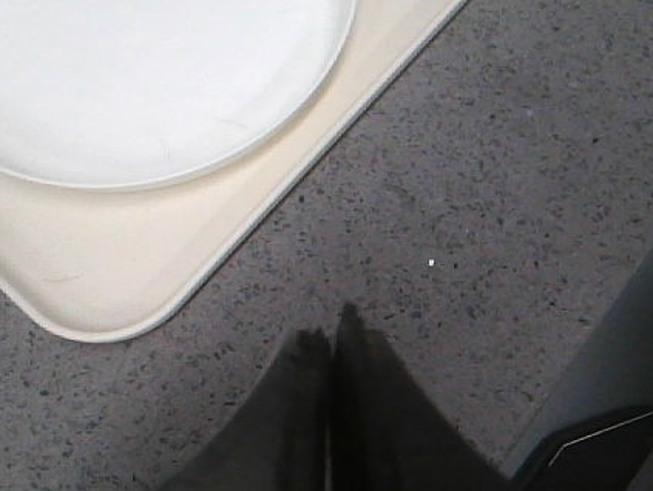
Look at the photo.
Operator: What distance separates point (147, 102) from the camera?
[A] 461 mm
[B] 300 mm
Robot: B
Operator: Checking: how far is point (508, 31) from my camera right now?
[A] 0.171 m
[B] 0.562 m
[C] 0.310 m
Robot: C
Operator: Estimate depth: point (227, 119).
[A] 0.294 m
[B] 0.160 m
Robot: A
